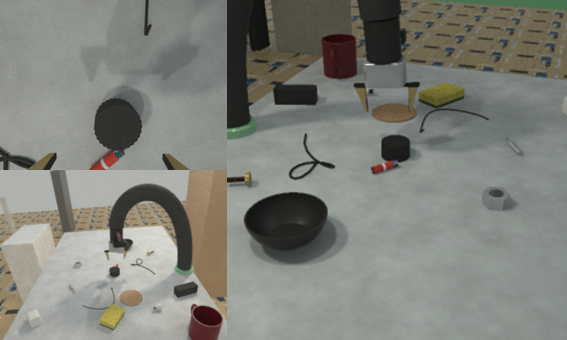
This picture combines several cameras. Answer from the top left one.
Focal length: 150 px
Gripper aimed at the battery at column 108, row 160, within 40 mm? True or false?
false
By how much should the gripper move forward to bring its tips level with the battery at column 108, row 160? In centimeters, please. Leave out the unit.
7.7
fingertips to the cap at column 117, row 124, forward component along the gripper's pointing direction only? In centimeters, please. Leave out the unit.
5.9
